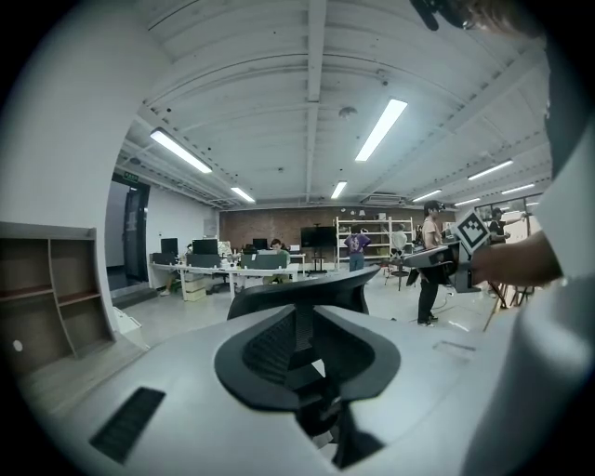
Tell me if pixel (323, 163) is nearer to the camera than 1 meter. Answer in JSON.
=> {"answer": false}
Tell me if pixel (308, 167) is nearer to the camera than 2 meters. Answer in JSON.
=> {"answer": false}
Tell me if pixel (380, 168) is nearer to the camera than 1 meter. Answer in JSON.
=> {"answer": false}
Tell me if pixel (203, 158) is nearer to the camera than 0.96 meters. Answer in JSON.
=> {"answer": false}
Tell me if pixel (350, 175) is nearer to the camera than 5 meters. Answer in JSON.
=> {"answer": true}
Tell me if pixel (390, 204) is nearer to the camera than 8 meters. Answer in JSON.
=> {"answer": true}
